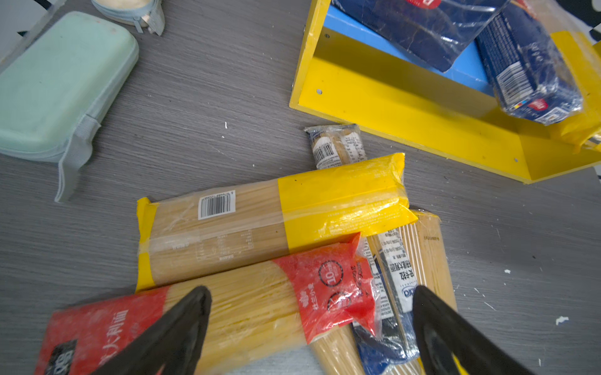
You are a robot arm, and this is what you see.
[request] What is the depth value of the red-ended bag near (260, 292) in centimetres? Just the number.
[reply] 18.1
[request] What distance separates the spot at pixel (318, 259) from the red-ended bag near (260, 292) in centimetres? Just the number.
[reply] 5.7
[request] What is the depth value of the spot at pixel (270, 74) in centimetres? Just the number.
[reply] 34.5
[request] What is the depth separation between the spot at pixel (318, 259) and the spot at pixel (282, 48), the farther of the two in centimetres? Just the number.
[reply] 17.8
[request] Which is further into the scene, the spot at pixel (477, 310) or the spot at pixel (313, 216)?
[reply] spot at pixel (477, 310)
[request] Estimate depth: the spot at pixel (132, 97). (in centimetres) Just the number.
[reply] 27.1
